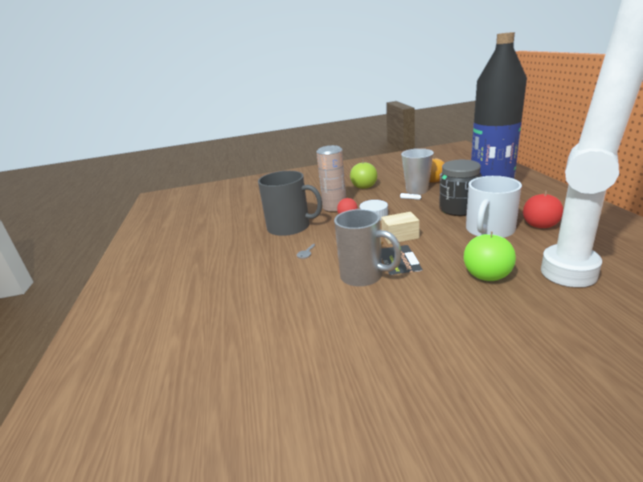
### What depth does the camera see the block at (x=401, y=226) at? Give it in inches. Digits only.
27.9

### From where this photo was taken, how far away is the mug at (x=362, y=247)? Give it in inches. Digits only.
22.9

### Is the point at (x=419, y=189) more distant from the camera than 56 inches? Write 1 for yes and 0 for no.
0

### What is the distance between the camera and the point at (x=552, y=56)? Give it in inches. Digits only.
40.4

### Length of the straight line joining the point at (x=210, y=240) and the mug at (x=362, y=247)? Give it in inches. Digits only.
14.3

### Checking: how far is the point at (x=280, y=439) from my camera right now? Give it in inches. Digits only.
15.6

